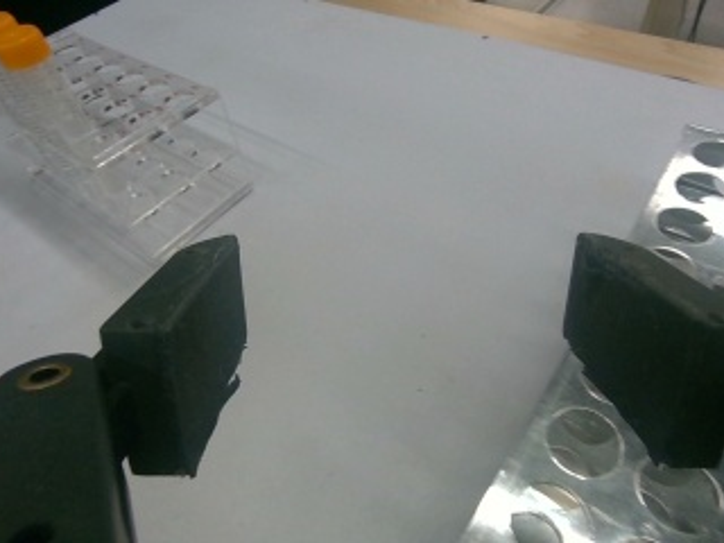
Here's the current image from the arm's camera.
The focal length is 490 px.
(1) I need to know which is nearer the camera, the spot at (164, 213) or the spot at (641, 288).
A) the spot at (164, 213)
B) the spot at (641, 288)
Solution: B
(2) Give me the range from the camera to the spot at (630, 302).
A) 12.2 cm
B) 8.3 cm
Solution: B
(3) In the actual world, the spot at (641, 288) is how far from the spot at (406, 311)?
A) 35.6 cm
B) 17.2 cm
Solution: B
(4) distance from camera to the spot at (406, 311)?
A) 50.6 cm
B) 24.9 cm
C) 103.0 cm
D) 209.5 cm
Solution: B
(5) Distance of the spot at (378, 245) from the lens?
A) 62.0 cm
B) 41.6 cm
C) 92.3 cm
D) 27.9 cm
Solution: D
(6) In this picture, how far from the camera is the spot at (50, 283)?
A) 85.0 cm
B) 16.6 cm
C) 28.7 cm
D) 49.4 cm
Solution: C
